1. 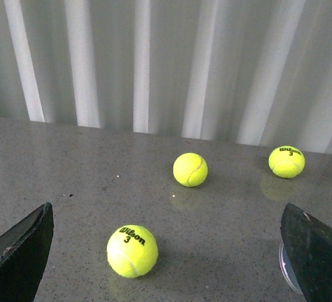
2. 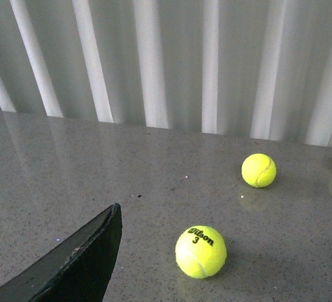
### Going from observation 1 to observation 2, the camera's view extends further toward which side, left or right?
Left.

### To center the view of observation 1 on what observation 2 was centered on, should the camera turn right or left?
Left.

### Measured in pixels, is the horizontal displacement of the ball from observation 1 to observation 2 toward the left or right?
Right.

